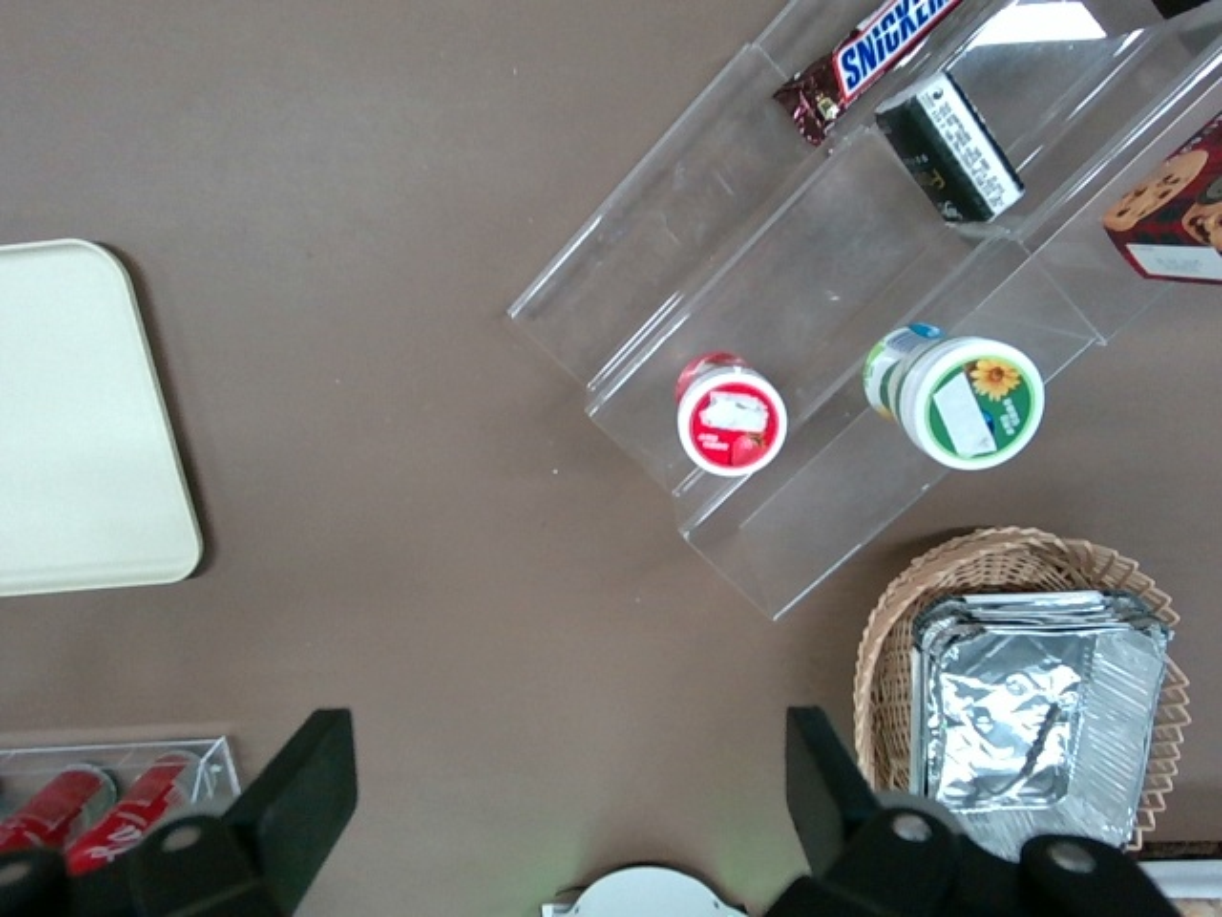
<question>How wide is the green gum, for grasping purposes? A rough figure will do.</question>
<answer>approximately 5 centimeters</answer>
<question>Which is nearer to us in this shot, the cream tray or the red-and-white lid?</question>
<answer>the red-and-white lid</answer>
